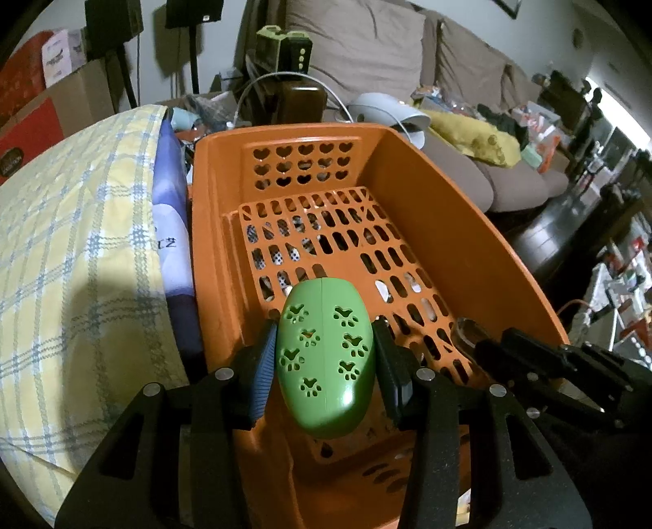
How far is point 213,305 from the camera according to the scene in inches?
4.59

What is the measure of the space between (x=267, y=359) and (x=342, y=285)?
0.049 m

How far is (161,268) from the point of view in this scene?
4.31 inches

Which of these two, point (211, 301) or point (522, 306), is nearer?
point (211, 301)

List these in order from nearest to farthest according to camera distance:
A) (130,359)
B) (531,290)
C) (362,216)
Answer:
(130,359)
(531,290)
(362,216)

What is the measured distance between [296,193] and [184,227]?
0.560 feet

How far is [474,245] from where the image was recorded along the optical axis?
0.202 m

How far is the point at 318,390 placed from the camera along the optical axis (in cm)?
8.6

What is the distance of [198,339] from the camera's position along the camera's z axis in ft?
0.333

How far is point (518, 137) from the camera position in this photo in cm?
76.0

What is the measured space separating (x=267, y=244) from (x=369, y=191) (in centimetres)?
15.4

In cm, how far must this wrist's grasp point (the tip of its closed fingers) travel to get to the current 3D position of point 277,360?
3.6

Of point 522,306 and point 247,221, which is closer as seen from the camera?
point 522,306

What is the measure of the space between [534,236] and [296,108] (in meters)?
1.830

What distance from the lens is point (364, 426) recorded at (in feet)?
0.515

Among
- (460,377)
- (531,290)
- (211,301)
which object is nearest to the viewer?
(211,301)

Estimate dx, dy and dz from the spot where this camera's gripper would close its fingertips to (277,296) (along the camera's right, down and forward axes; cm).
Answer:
(-3.9, -0.6, 8.0)

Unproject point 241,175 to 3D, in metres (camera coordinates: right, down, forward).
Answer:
(-0.090, -0.094, 0.252)

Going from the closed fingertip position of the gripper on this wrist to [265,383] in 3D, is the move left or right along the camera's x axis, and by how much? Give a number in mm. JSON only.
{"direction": "left", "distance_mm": 22}

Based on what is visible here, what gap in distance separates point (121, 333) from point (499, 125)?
125.8cm

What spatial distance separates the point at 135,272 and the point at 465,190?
69.0 centimetres

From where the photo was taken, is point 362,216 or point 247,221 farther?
point 362,216

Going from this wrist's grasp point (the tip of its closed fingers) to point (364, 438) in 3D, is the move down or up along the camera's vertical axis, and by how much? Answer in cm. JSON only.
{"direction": "down", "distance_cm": 9.5}

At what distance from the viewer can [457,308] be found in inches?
8.84

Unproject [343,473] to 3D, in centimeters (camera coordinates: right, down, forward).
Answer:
(1.3, 14.1, 12.2)

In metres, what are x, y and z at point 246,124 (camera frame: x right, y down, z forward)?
(-0.149, -0.267, 0.420)

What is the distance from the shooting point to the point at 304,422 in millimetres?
85
